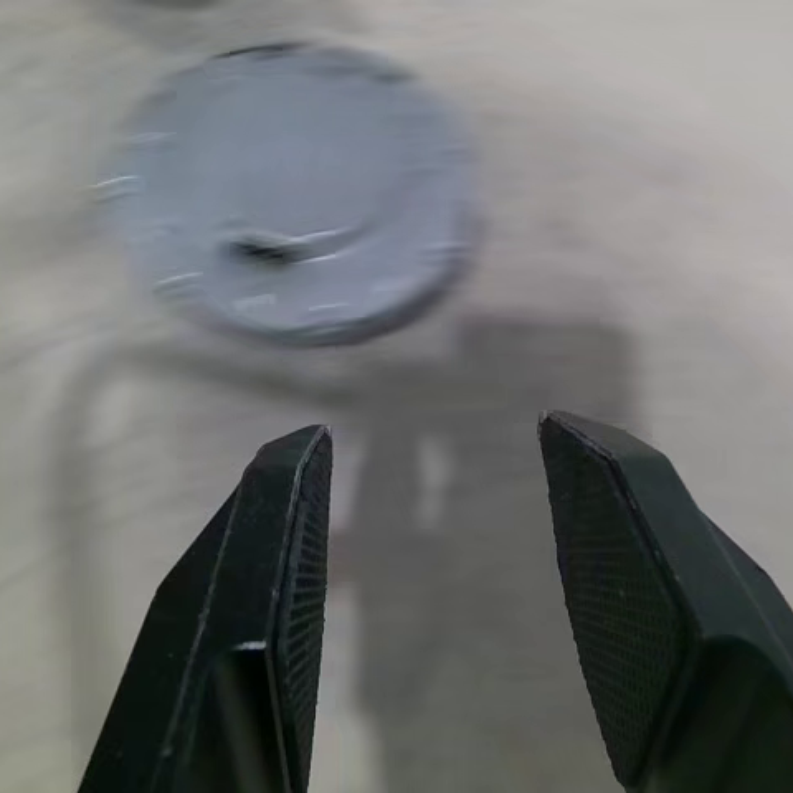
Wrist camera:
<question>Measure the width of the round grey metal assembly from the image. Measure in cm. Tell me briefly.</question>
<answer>I'd put it at 8.7 centimetres.</answer>
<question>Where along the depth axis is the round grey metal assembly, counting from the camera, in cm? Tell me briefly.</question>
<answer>Close to 14.4 centimetres.</answer>
